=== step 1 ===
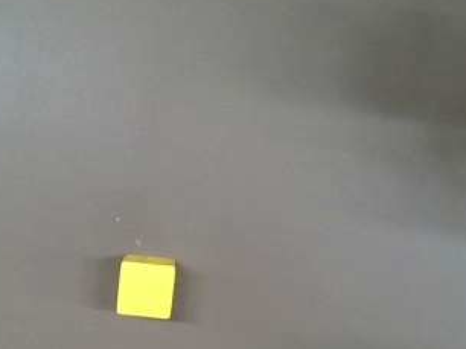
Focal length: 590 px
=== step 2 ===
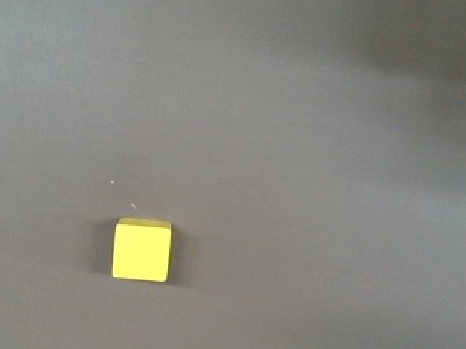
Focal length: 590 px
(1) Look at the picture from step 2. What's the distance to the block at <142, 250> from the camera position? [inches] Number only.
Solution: 21
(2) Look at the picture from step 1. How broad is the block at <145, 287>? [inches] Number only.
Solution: 2
